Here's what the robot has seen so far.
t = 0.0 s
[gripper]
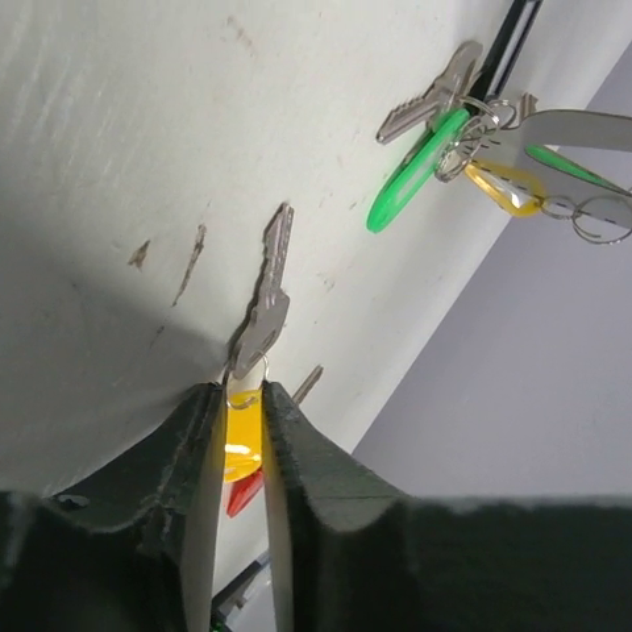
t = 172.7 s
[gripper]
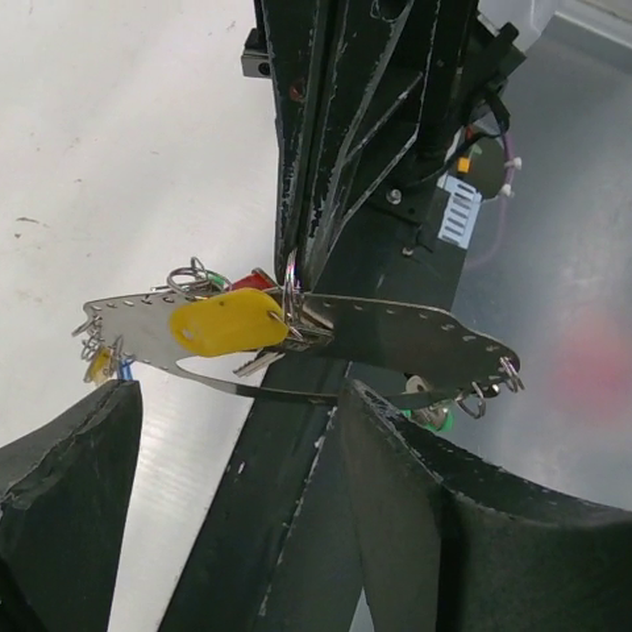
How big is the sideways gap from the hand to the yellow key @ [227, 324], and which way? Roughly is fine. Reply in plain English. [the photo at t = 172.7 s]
4 mm to the left, roughly.
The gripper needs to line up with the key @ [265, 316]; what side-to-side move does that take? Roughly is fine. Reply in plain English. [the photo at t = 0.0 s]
That's 7 mm to the right.
